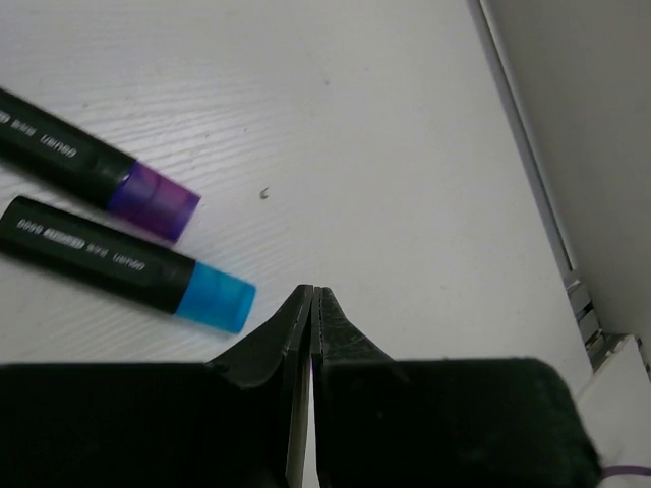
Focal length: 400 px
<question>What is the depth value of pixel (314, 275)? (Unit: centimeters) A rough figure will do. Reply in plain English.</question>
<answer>23 centimetres.</answer>
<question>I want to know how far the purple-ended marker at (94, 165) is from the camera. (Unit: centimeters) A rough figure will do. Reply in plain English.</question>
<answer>It's about 16 centimetres away.</answer>
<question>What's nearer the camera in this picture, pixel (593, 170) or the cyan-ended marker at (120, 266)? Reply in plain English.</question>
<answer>the cyan-ended marker at (120, 266)</answer>
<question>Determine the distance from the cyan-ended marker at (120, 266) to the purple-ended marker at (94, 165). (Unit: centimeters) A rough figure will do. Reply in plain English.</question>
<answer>~4 centimetres</answer>
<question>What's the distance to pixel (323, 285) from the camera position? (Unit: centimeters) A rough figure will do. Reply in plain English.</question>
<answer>Depth: 23 centimetres.</answer>
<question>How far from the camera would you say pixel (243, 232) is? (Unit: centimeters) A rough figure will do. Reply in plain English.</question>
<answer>Around 21 centimetres.</answer>
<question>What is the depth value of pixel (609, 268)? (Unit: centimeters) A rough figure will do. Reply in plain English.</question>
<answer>Depth: 40 centimetres.</answer>
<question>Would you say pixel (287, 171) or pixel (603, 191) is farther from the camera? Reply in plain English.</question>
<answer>The farther one is pixel (603, 191).</answer>
